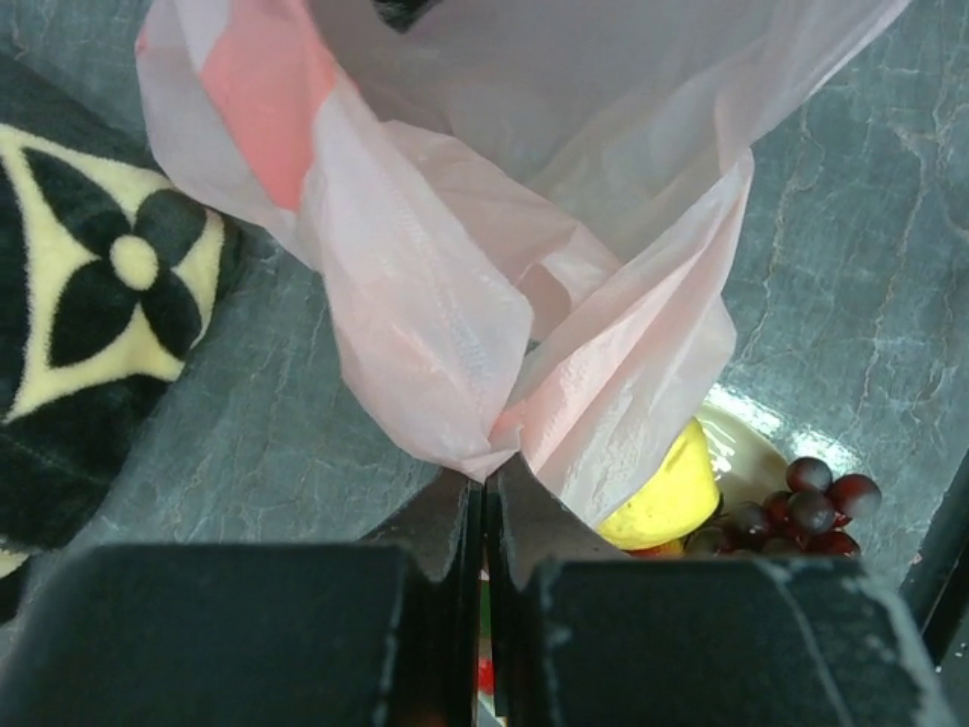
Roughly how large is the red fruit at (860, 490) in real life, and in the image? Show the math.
Physical size ≈ 2.0 cm
Opposite edges: (840, 511), (871, 480)
Size in pixels = √((871 - 840)² + (511 - 480)²) = 44 px
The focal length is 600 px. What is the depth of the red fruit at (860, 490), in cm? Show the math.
Distance = focal length × physical size / size in pixels = 600 × 2.0 / 44 = 27.3 cm
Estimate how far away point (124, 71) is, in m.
0.343
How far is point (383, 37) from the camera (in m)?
0.325
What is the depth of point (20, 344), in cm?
25.9
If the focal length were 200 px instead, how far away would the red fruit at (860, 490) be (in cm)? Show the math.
Distance = focal length × physical size / size in pixels = 200 × 2.0 / 44 = 9.1 cm
